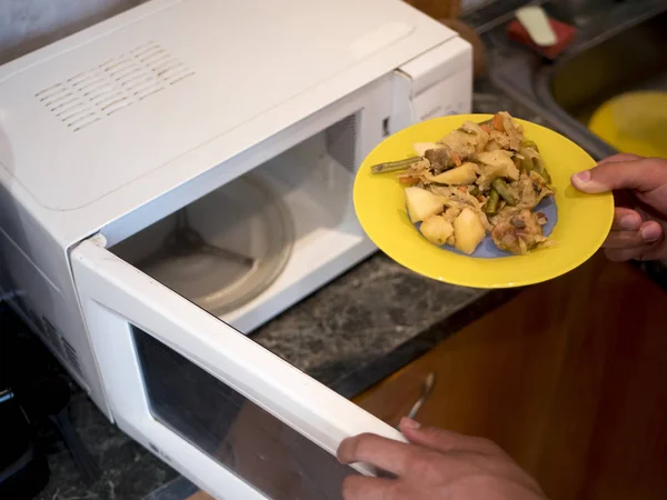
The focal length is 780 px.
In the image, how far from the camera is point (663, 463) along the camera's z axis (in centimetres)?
119

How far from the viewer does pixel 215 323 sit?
57cm

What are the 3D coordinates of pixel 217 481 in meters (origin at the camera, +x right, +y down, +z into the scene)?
(-0.11, 0.21, 0.71)

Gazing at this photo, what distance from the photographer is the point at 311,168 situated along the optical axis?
913 mm

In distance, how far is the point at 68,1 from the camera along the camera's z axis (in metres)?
0.94

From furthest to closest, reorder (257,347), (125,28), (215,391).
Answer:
(125,28) → (215,391) → (257,347)

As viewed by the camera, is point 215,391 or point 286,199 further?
point 286,199

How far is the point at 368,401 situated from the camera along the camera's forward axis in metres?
0.86

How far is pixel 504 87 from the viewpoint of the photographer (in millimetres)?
1098

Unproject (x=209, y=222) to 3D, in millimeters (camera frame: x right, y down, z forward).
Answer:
(-148, -32, 924)

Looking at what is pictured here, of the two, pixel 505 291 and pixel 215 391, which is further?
pixel 505 291

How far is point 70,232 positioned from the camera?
642mm

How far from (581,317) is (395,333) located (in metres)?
0.33

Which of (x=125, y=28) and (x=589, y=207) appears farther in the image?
(x=125, y=28)

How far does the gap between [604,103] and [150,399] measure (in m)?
0.92

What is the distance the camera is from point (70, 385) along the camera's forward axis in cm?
85

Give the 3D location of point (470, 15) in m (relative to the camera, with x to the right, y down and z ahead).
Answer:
(0.22, -0.38, 1.26)

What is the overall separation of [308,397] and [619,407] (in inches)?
30.7

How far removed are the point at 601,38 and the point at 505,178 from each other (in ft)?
2.15

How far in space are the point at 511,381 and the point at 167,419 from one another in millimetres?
489

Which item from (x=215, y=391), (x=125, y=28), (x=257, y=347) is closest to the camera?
(x=257, y=347)

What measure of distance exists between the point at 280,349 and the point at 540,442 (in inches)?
22.1

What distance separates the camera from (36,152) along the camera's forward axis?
706 millimetres
